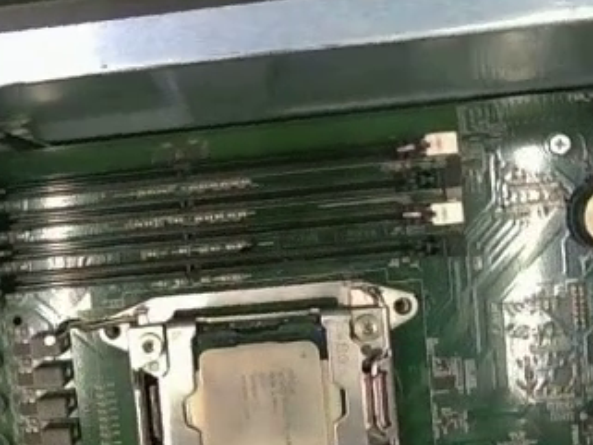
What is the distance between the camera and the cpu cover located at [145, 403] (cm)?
Maybe 23.2 cm.
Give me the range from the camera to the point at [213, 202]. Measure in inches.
Roughly 9.3 in.
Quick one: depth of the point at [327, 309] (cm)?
23.5 cm, roughly.
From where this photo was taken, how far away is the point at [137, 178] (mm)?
Close to 234 mm.
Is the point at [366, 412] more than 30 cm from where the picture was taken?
no
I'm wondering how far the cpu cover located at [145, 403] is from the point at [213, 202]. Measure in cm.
roughly 6.9 cm
